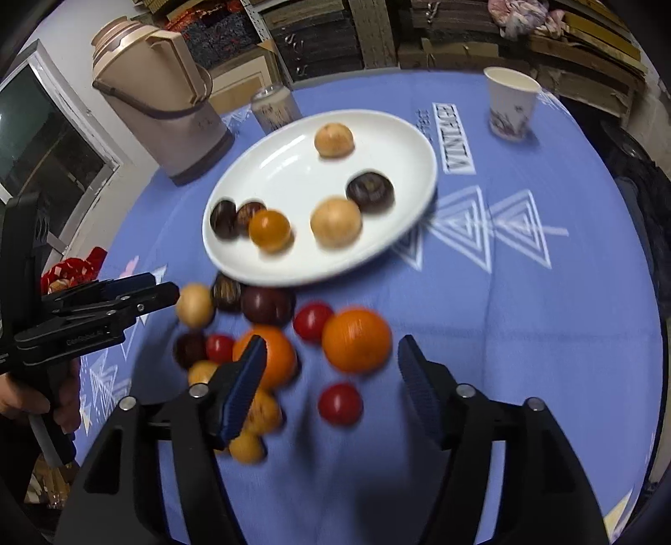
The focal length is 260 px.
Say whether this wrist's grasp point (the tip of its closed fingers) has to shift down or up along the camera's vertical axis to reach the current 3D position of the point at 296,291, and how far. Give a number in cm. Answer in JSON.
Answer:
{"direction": "up", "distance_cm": 2.3}

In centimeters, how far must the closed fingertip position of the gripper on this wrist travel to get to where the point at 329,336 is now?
3.2

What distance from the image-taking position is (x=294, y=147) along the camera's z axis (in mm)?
321

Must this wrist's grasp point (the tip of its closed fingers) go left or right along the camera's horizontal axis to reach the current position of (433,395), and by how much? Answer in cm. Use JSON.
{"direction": "right", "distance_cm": 3.3}

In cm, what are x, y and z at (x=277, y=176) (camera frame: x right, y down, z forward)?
(-6.9, -12.8, 30.8)

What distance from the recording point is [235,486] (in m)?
0.155

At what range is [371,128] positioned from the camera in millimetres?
282

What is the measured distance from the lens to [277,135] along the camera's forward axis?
0.318 m

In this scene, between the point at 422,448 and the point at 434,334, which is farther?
the point at 434,334

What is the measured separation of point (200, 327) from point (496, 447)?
27.3cm

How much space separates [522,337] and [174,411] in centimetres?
21.0

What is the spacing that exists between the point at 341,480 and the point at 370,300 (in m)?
0.142

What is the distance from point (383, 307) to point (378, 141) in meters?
0.205

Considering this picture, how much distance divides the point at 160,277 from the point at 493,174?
43.8cm

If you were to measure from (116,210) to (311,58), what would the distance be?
1274 mm

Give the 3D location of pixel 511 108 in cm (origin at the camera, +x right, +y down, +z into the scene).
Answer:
(20.9, -19.4, 19.4)

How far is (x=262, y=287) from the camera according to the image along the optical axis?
0.197 m

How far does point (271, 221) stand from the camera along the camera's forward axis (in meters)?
0.224

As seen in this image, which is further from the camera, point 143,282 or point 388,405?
point 143,282

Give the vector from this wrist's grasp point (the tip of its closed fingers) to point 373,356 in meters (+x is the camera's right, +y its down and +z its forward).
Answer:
(0.025, 0.014, 0.026)

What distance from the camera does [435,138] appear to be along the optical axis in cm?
27.1

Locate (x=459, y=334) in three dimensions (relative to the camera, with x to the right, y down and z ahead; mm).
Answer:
(93, 43, 168)

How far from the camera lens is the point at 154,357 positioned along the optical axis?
0.244m

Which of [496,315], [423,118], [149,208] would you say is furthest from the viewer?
[149,208]

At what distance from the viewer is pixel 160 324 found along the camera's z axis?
264 millimetres

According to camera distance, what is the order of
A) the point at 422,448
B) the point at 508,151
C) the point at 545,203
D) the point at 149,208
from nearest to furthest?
the point at 422,448
the point at 545,203
the point at 508,151
the point at 149,208
